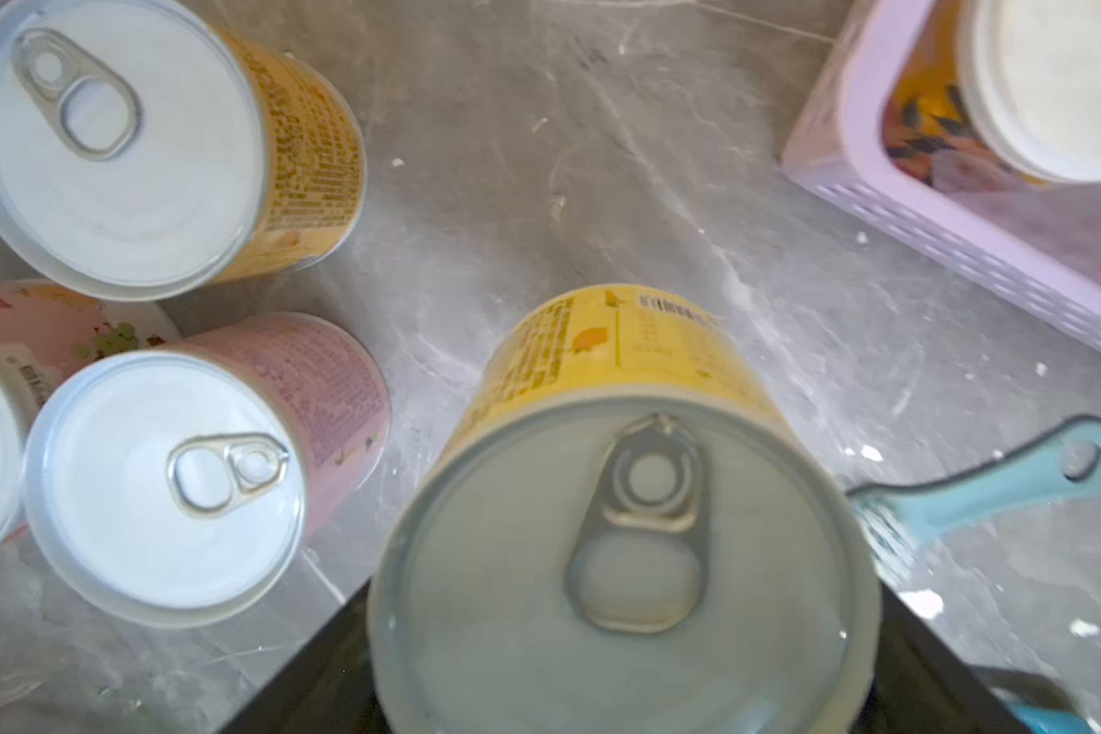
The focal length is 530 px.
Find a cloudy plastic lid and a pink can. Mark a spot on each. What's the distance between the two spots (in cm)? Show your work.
Cloudy plastic lid: pixel (169, 567), depth ≈ 14.9 cm
Pink can: pixel (1, 362), depth ≈ 14.3 cm
Difference across the image ≈ 6.8 cm
Depth difference = 14.9 − 14.3 = 0.6 cm
Total distance = √(difference across the image² + depth difference²) = √(6.8² + 0.6²) = 6.8 cm
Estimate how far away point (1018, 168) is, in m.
0.137
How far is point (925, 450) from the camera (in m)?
0.218
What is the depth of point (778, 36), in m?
0.195
